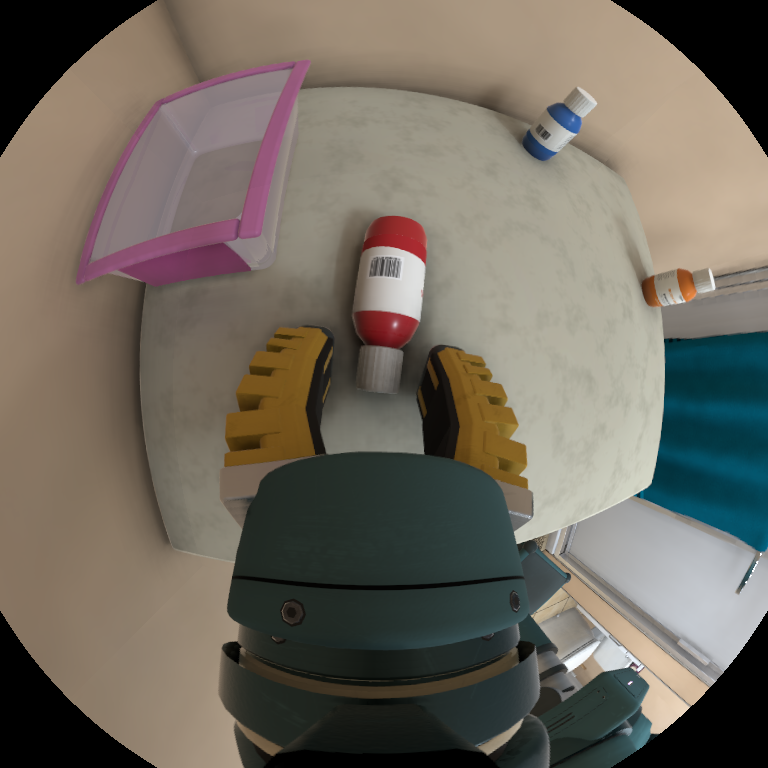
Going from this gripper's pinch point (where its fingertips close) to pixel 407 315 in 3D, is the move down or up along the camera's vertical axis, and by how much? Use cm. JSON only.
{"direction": "up", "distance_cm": 2.6}

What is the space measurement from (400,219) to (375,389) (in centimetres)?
8.1

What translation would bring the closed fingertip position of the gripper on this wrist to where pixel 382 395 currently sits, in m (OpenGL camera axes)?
(0.002, -0.009, -0.025)

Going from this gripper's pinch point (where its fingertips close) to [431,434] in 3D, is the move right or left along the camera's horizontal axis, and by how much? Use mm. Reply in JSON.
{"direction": "right", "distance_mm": 21}

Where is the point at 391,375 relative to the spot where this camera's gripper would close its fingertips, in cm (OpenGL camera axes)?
(0.6, 0.1, 0.0)

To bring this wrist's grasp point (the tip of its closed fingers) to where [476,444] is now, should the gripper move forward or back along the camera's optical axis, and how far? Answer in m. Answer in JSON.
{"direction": "back", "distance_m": 0.043}

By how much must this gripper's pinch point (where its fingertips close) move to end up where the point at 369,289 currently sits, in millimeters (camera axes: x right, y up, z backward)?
(-4, 38, 7)

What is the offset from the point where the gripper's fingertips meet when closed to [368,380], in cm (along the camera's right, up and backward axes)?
(-0.4, -0.1, 0.1)

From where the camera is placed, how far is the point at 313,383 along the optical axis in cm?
8.6

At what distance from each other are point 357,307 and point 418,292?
0.093 feet

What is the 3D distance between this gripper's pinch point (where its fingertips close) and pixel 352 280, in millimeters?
59

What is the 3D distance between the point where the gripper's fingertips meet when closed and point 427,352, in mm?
40

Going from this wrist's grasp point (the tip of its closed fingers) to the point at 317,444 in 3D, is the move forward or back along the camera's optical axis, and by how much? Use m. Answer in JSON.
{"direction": "back", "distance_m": 0.050}

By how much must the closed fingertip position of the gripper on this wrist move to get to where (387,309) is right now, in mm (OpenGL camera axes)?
(4, 28, 9)

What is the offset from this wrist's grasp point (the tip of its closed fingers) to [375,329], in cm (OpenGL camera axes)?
(-0.1, 2.0, 0.5)

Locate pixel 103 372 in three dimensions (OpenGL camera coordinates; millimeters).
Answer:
(-168, 7, -98)

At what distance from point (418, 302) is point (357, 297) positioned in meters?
0.028

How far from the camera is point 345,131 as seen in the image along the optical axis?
132 mm

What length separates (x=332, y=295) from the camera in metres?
0.138

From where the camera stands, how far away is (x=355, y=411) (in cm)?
14.2
